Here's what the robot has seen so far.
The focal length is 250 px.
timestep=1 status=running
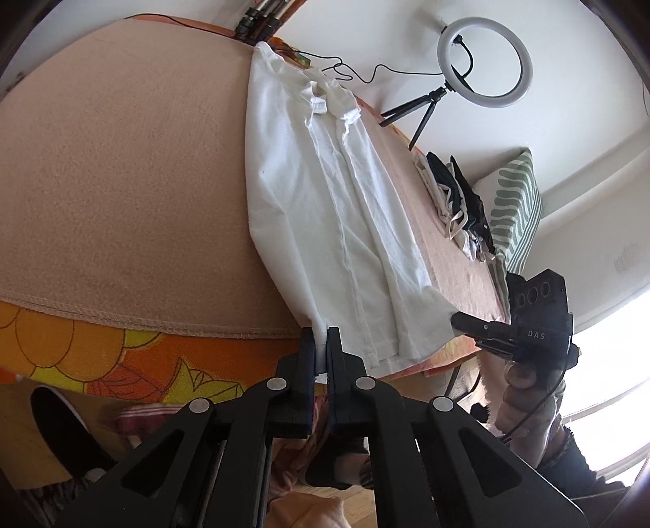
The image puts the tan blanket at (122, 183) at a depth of 11 cm.
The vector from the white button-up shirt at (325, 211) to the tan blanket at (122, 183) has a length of 16 cm.
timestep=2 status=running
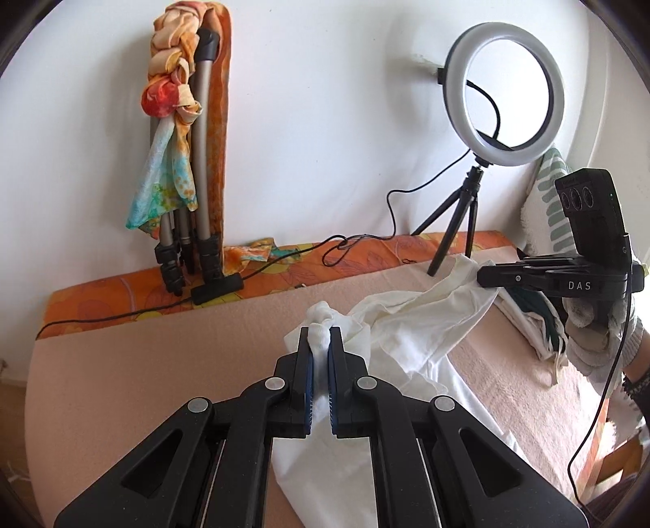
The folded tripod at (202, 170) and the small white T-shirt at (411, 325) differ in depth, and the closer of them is the small white T-shirt.
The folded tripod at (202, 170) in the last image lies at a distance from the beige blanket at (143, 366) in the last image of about 21 cm.
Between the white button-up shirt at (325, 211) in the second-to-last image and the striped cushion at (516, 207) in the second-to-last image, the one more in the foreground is the white button-up shirt.
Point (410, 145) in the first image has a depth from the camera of 56 cm.
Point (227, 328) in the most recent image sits 25 cm from the camera.
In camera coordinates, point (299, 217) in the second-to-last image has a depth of 19 cm.
